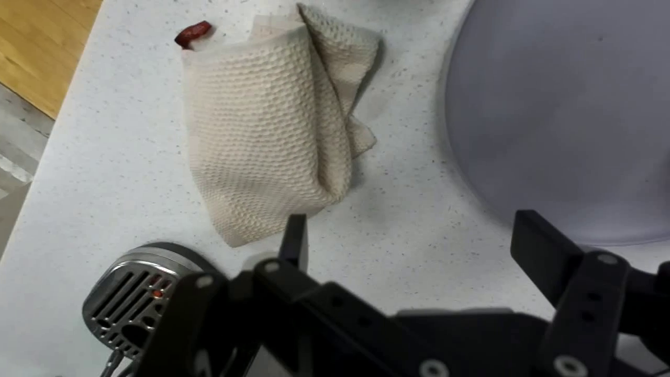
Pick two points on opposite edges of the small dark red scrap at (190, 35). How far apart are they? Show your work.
True size ≈ 2.8 cm
Opposite edges: (180, 45), (206, 21)
Size in pixels = √((206 - 180)² + (45 - 21)²) = 35 px
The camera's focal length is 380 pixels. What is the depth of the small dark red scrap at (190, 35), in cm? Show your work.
Distance = focal length × true size / size in pixels = 380 × 2.8 / 35 = 30.4 cm
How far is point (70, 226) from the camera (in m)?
0.439
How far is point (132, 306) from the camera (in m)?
0.422
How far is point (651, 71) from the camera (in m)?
0.260
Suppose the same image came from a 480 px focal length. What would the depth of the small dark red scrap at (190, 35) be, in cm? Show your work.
Distance = focal length × true size / size in pixels = 480 × 2.8 / 35 = 38.4 cm
